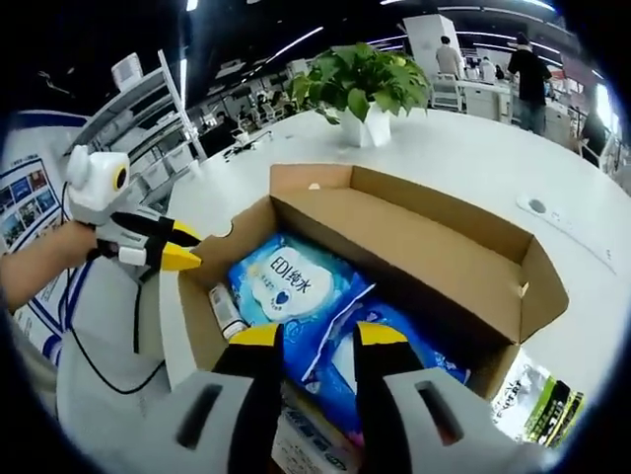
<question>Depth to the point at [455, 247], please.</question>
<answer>17.1 centimeters, roughly.</answer>
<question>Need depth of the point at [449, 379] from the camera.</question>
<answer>Looks like 4.1 centimeters.</answer>
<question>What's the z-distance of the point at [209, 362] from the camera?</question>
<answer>12.7 centimeters from the camera.</answer>
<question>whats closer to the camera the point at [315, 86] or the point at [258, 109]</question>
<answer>The point at [315, 86] is closer to the camera.</answer>
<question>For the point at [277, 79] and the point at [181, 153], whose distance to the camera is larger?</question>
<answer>Farther: the point at [277, 79]</answer>
